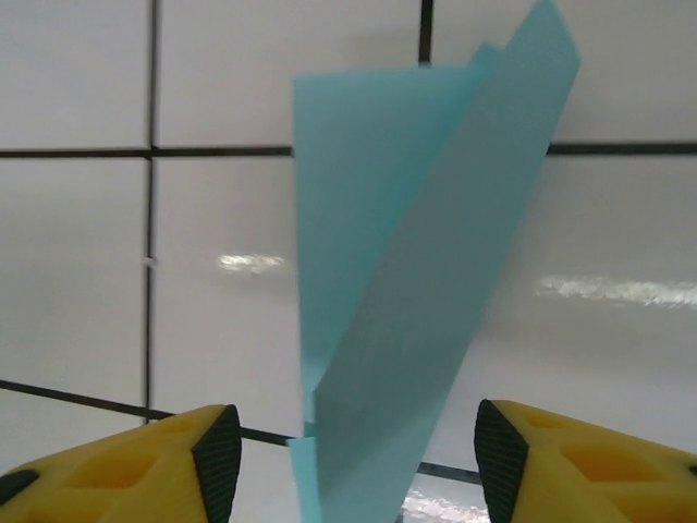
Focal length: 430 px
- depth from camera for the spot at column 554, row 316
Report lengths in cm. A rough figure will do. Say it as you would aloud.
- twelve centimetres
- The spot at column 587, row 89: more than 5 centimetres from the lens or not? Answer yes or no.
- yes
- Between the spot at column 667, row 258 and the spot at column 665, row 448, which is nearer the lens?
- the spot at column 665, row 448
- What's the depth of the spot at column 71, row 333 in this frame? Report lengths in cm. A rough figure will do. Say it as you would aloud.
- eighteen centimetres
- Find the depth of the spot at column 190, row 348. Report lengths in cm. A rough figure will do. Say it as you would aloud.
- sixteen centimetres
